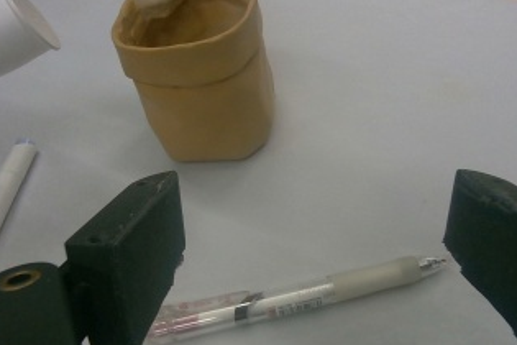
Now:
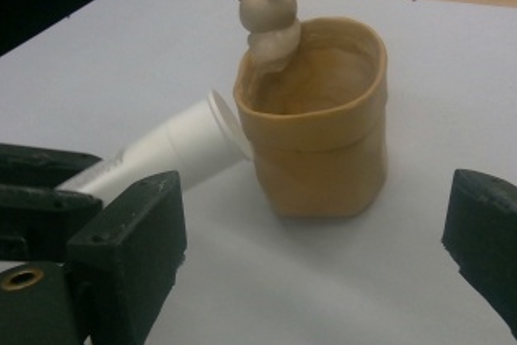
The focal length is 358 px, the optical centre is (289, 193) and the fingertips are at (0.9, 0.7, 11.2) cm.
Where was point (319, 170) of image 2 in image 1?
[199, 107]
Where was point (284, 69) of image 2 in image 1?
[169, 16]
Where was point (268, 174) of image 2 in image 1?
[155, 117]
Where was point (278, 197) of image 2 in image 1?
[168, 140]
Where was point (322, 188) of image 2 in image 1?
[206, 127]
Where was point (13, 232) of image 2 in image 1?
out of view
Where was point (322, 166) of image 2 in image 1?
[201, 103]
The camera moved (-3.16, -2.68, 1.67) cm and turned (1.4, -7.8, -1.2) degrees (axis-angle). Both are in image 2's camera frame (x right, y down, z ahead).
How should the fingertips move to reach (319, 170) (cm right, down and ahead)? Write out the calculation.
Match in image 1: (199, 107)
Lens distortion: small
Without the rotation = (199, 107) rotated by (-1.4, 7.8, 1.2) degrees = (251, 117)
Disparity in x = 251 - 319 = -68 px
Pixels from centre = 251 - 289 = -38 px
Depth = (focal length × move right - pixels from centre × move ahead) / disparity = (358 × (-3.16) - (-38) × 1.67) / (-68) = (-1131.28 - (-63.46)) / (-68) = -1067.82 / (-68) = 15.7 cm
Right of the camera = (x - centre x) × depth / focal length = (319 - 289) × 15.7 / 358 = 1.3 cm
Down from the camera = (y - centre y) × depth / focal length = (170 - 193) × 15.7 / 358 = -1.0 cm
From the fingertips = (right, down, depth) - fingertips = (1.3, -1.0, 15.7) - (0.9, 0.7, 11.2) = (0.4, -1.7, 4.5) cm
Between the fingers? no
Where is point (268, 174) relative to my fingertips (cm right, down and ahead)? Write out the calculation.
Match in image 1: (155, 117)
Lens distortion: small
Without the rotation = (155, 117) rotated by (-1.4, 7.8, 1.2) degrees = (210, 127)
Disparity in x = 210 - 268 = -58 px
Pixels from centre = 210 - 289 = -79 px
Depth = (focal length × move right - pixels from centre × move ahead) / disparity = (358 × (-3.16) - (-79) × 1.67) / (-58) = (-1131.28 - (-131.93)) / (-58) = -999.35 / (-58) = 17.2 cm
Right of the camera = (x - centre x) × depth / focal length = (268 - 289) × 17.2 / 358 = -1.0 cm
Down from the camera = (y - centre y) × depth / focal length = (174 - 193) × 17.2 / 358 = -0.9 cm
From the fingertips = (right, down, depth) - fingertips = (-1.0, -0.9, 17.2) - (0.9, 0.7, 11.2) = (-1.9, -1.6, 6.0) cm
Between the fingers? no
